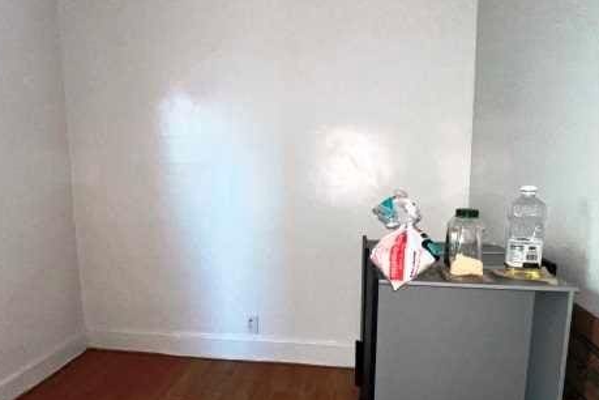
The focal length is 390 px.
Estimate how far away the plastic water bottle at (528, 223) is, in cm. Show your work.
Endpoints: (530, 185), (522, 270)
True size: about 28.2 cm
Size in pixels = sqrt((530 - 522)^2 + (270 - 185)^2) = 85 px
Depth = focal length * true size / size in pixels = 390 * 28.2 / 85 = 129.4 cm
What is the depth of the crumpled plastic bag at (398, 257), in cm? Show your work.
Endpoints: (375, 267), (421, 233)
True size: about 15.9 cm
Size in pixels = sqrt((421 - 375)^2 + (267 - 233)^2) = 57 px
Depth = focal length * true size / size in pixels = 390 * 15.9 / 57 = 108.8 cm
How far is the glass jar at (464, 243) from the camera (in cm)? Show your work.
Endpoints: (464, 208), (463, 278)
True size: about 23.3 cm
Size in pixels = sqrt((464 - 463)^2 + (278 - 208)^2) = 70 px
Depth = focal length * true size / size in pixels = 390 * 23.3 / 70 = 129.8 cm
